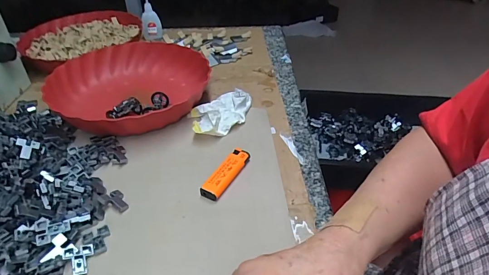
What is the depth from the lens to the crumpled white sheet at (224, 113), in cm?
50.5
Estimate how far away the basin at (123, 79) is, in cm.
54.7
